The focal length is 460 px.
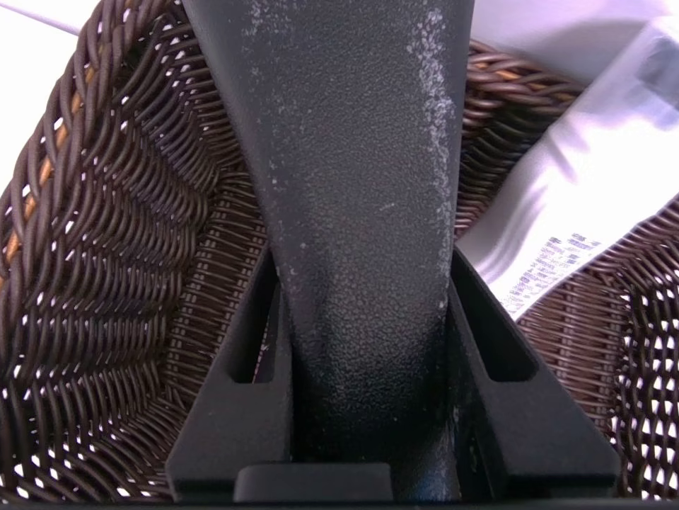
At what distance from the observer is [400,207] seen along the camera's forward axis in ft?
0.25

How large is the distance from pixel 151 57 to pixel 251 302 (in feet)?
0.36

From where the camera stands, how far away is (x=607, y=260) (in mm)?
249

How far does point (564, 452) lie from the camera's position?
0.216 feet

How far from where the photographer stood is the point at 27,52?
9.60 inches

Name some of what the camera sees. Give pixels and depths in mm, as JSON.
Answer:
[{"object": "black case", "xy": [351, 142], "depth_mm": 72}]

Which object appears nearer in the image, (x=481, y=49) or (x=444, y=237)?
(x=444, y=237)

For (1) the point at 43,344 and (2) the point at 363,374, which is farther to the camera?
(1) the point at 43,344

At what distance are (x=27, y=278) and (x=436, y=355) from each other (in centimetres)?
11.6

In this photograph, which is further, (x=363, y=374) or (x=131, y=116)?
(x=131, y=116)

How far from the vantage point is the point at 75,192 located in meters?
0.14

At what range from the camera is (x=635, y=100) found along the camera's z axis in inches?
5.27

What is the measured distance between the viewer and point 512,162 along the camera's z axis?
0.625ft

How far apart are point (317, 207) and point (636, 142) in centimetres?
11.0

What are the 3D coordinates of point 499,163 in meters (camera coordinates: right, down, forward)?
(0.067, -0.038, 0.194)

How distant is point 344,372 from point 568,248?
101 millimetres

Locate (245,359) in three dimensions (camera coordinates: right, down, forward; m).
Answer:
(-0.018, 0.020, 0.085)

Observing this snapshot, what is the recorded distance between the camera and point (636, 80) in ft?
0.44
